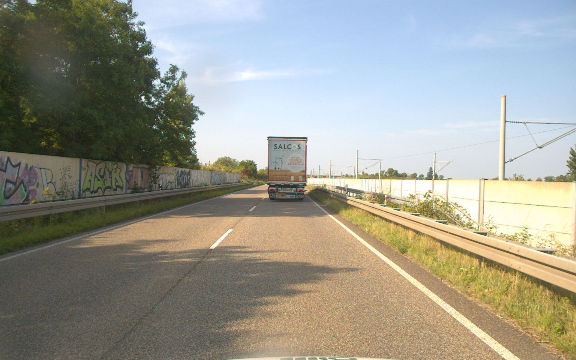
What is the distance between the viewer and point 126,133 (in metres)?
22.8

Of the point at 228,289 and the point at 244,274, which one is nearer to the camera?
the point at 228,289

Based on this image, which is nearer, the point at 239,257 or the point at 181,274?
the point at 181,274

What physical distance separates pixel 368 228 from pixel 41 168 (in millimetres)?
11747

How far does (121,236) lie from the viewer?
1229 centimetres

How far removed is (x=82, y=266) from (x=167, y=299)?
294 centimetres

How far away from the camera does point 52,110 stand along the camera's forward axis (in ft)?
59.7

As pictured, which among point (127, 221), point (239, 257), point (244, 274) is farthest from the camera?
point (127, 221)

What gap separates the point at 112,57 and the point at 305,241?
14.6 meters

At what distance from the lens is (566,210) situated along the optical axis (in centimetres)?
1986

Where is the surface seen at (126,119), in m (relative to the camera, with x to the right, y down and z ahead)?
(-7.73, -2.54, 22.55)

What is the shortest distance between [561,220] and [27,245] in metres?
19.4

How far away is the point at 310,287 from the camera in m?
6.76

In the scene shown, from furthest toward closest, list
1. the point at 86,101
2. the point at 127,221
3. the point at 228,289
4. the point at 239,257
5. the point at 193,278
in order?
the point at 86,101, the point at 127,221, the point at 239,257, the point at 193,278, the point at 228,289

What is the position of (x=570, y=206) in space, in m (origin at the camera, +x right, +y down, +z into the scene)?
(11.30, 1.14, 19.72)

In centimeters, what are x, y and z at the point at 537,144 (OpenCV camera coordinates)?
(1352, -170, 2680)

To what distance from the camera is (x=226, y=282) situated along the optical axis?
23.4ft

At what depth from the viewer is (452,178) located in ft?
95.5

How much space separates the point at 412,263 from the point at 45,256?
682 cm

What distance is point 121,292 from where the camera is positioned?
250 inches

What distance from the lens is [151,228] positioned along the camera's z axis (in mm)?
14405

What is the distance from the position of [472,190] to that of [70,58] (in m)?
20.6

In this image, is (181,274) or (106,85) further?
(106,85)
